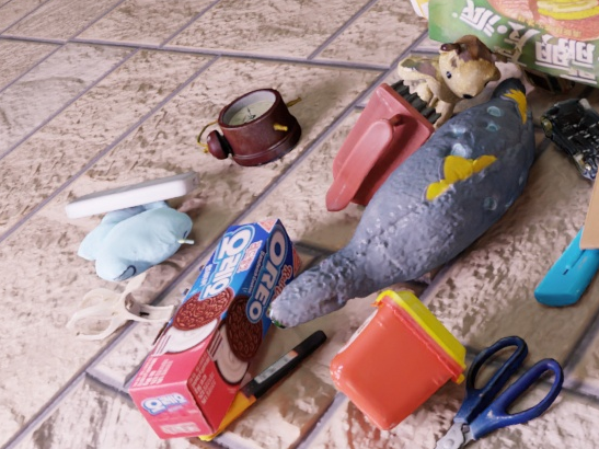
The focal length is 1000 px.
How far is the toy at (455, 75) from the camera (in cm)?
96.1
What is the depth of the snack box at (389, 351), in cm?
70.7
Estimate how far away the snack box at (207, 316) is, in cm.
83.5
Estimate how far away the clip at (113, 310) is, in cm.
93.6
